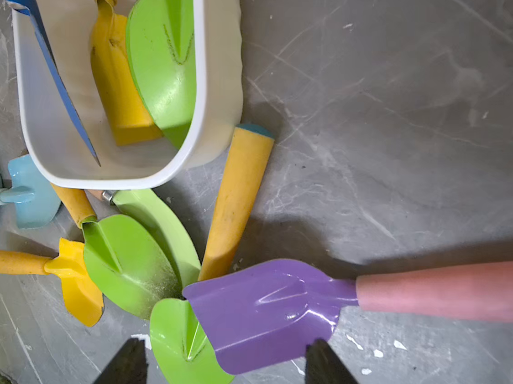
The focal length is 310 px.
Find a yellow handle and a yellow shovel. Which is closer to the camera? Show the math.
Yellow handle: pixel (252, 139), depth ≈ 18.2 cm
Yellow shovel: pixel (133, 128), depth ≈ 24.3 cm
Comparison: 18.2 < 24.3
Answer: yellow handle
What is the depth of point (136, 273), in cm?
24.4
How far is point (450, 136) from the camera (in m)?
0.155
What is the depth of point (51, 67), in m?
0.222
